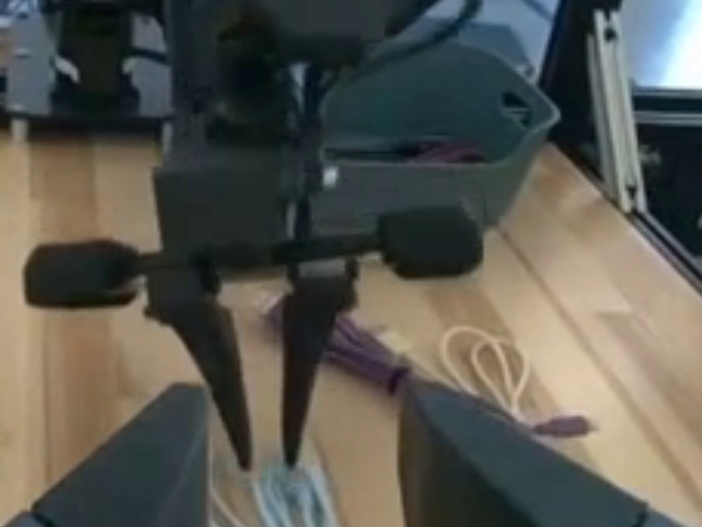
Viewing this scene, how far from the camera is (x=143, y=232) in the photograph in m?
0.607

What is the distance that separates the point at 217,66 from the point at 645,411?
0.304 meters

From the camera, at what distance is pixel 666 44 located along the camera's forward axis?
11.703 ft

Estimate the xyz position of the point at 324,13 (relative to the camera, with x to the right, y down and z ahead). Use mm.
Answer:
(-9, -79, 319)

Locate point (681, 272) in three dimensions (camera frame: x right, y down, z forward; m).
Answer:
(0.209, 0.006, 0.673)

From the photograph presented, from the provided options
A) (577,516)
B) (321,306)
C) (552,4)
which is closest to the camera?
(577,516)

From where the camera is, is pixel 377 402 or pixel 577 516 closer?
pixel 577 516

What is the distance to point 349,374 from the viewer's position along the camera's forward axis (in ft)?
1.698

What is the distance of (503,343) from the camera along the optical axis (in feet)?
1.850

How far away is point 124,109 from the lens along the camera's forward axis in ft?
2.301

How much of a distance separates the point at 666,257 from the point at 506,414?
0.246 metres

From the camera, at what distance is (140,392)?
478 millimetres

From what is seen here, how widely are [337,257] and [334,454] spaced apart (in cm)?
12.0

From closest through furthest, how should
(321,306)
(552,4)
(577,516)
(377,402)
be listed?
1. (577,516)
2. (321,306)
3. (377,402)
4. (552,4)

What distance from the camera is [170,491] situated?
7.8 centimetres

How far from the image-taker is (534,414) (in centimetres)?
51.7

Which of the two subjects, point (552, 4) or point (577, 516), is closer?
point (577, 516)

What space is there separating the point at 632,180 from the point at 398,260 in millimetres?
408

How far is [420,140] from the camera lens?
752 millimetres

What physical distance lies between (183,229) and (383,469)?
16.9 cm

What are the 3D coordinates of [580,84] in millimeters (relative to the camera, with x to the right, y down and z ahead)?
(170, -135, 785)

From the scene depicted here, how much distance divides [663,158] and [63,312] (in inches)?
20.85
